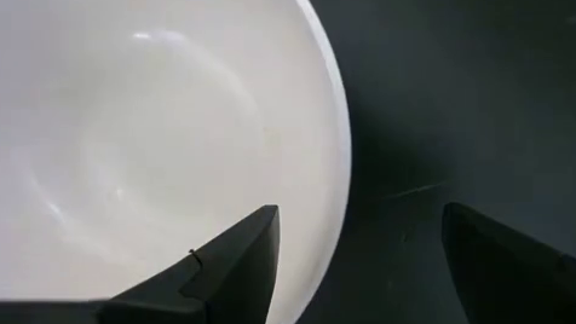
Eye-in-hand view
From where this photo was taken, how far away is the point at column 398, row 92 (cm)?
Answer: ~17.4 centimetres
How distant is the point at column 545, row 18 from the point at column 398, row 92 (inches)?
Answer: ~2.9 inches
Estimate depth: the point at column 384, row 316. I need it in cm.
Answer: ~18.3 centimetres
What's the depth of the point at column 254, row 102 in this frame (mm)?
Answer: ~170 millimetres
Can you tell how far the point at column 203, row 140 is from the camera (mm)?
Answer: ~181 millimetres
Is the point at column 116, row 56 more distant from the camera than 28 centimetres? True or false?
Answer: False
